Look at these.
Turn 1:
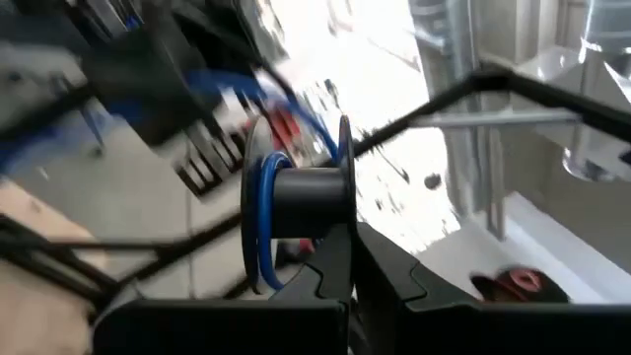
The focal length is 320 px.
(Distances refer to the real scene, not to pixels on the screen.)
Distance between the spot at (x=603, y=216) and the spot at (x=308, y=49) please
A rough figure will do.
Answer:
4.4 m
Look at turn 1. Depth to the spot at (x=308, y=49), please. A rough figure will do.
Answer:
5.3 m
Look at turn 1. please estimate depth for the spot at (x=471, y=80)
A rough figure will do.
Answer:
0.7 m
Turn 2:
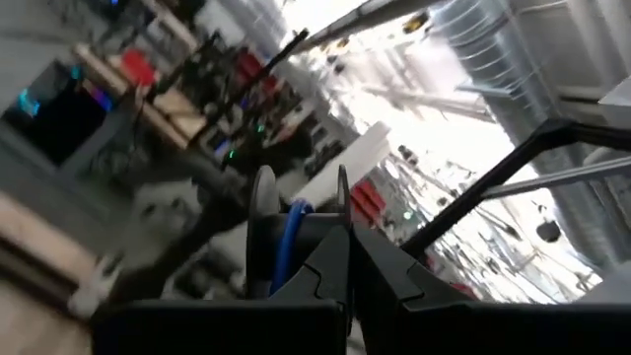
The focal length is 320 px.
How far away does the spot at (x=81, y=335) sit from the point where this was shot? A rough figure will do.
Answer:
0.6 m
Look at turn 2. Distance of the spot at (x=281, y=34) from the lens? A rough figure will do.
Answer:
5.0 m
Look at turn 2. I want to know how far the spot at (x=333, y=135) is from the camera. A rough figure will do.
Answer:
6.0 m
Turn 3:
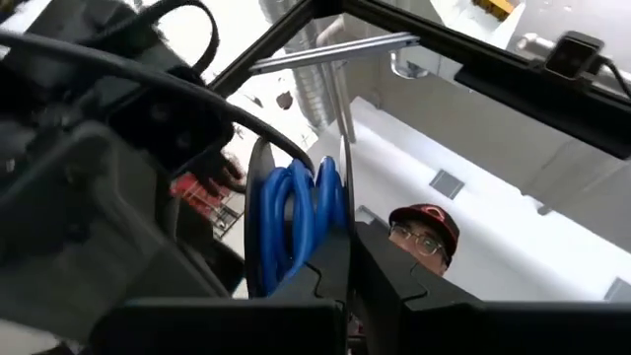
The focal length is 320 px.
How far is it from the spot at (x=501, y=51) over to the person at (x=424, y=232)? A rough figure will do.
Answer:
0.4 m
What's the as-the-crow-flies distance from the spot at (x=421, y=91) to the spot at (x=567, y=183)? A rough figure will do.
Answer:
1.6 m
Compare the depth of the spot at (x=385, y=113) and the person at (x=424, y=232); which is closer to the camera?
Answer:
the person at (x=424, y=232)
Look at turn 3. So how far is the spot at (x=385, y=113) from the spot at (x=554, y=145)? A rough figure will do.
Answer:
1.8 m
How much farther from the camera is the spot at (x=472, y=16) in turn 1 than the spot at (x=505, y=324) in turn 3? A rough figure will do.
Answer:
2.6 m
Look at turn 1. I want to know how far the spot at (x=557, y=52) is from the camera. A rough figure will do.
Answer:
1.9 m
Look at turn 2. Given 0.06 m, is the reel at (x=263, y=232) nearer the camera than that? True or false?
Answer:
false
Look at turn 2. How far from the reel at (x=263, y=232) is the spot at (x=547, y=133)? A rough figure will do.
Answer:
0.8 m
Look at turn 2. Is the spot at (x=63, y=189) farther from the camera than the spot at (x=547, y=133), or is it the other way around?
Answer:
the spot at (x=63, y=189)
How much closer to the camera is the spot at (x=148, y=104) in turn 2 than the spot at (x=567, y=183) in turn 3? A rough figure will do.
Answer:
0.8 m
